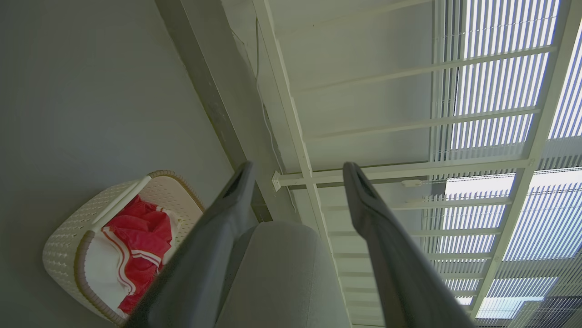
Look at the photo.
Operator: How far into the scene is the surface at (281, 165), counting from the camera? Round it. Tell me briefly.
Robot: It's about 118 centimetres away.
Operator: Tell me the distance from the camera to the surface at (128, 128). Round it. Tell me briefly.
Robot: Roughly 48 centimetres from the viewpoint.
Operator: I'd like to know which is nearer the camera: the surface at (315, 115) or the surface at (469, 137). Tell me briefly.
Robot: The surface at (469, 137), I think.
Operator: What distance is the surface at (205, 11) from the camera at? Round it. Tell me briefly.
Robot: Somewhere near 67 centimetres.
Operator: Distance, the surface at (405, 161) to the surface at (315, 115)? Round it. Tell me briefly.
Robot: Estimated: 50 centimetres.
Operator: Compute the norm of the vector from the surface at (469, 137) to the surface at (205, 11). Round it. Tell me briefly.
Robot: 104 centimetres or so.
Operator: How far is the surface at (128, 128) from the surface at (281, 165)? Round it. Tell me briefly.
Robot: Around 77 centimetres.
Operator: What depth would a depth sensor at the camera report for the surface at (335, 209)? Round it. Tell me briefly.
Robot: Its depth is about 112 centimetres.
